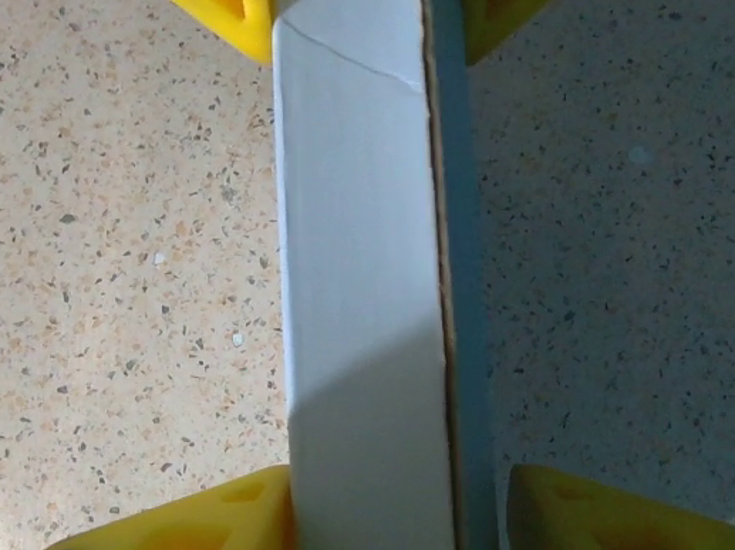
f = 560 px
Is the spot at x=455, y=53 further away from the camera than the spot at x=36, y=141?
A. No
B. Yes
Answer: A
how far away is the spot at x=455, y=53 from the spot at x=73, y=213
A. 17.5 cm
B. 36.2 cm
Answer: A
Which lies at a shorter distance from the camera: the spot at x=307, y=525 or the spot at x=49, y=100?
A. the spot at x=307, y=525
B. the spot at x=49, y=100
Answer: A
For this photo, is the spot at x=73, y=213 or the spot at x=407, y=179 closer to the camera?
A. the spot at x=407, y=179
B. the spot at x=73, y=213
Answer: A
